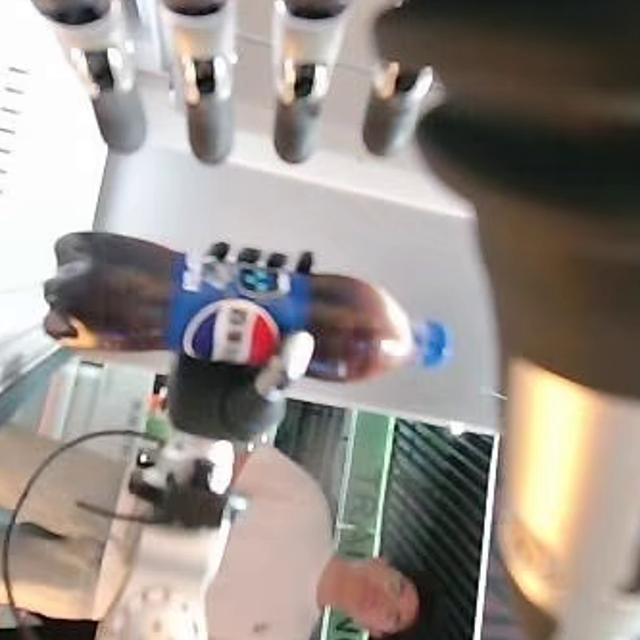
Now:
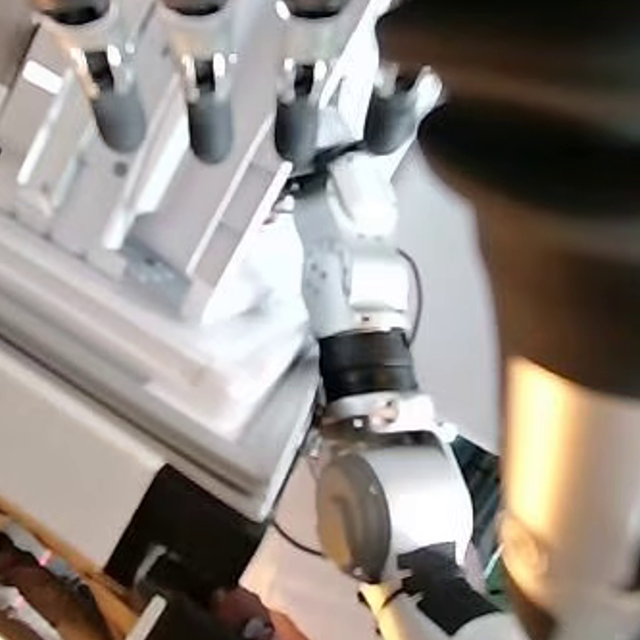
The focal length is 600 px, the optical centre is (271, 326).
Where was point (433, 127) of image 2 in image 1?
on the gripper
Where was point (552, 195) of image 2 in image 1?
on the gripper
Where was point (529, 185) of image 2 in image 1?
on the gripper
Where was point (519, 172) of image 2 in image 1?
on the gripper
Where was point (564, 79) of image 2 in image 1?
on the gripper
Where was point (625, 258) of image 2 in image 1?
on the gripper
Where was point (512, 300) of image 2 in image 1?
on the gripper
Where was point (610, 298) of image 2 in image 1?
on the gripper
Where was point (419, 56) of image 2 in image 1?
on the gripper
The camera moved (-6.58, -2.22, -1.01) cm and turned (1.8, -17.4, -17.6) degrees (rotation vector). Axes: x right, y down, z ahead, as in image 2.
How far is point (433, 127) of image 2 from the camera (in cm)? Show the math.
Match in image 1: it moves with the camera, so can't triangulate
Depth ≈ 7.3 cm
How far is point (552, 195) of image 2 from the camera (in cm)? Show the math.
Match in image 1: it moves with the camera, so can't triangulate
Depth ≈ 6.2 cm
